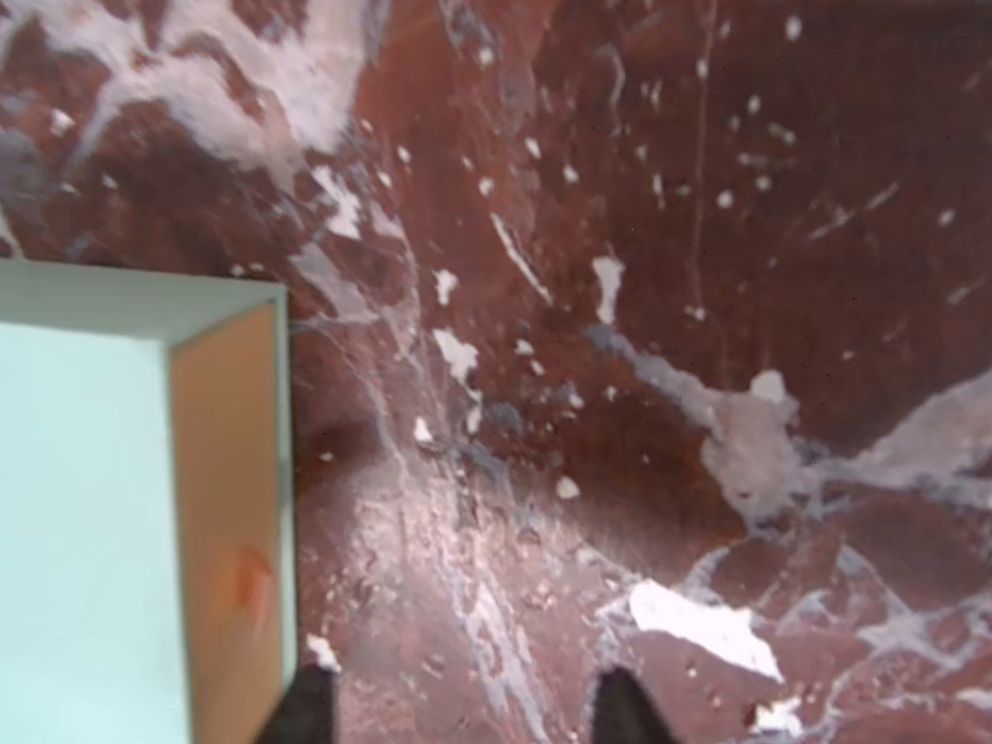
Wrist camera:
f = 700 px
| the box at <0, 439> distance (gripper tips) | 0.079 m |
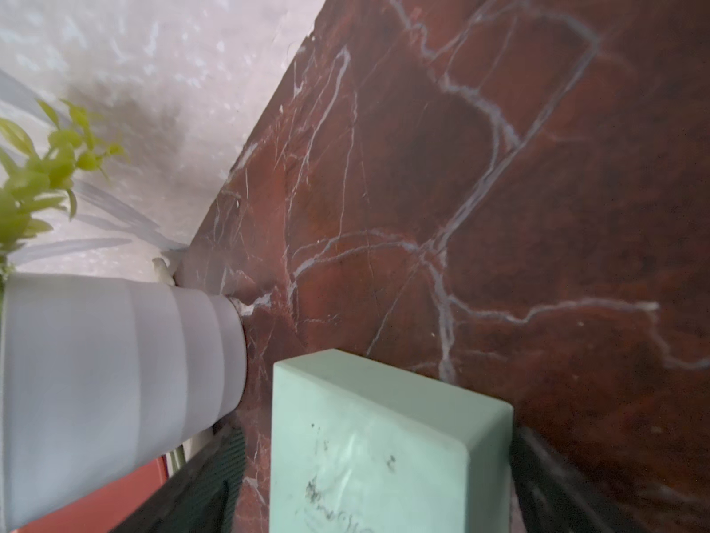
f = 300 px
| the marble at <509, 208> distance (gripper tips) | 0.083 m |
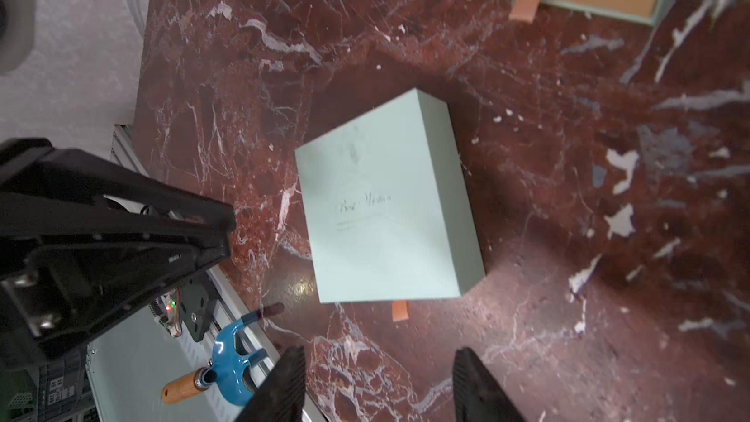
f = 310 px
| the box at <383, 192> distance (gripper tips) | 0.078 m |
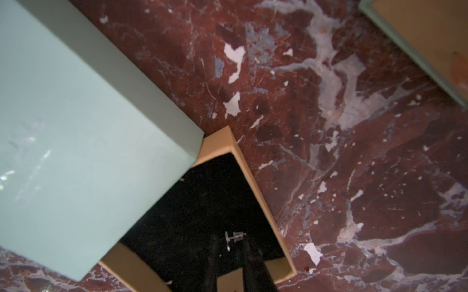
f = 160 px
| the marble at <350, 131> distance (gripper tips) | 0.095 m |
